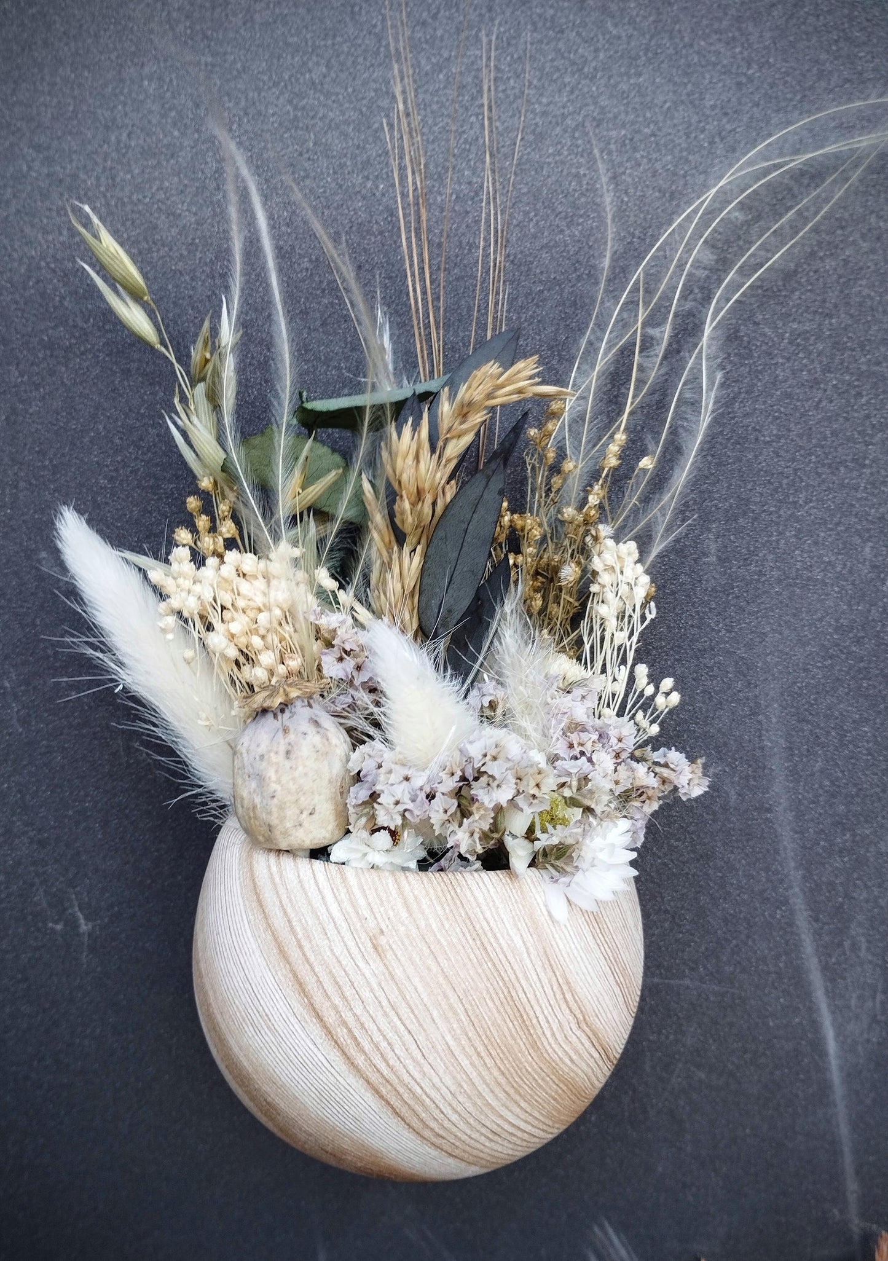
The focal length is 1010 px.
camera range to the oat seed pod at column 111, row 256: 0.202 m
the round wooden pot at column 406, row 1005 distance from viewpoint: 0.174 m
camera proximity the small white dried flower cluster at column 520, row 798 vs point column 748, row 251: The small white dried flower cluster at column 520, row 798
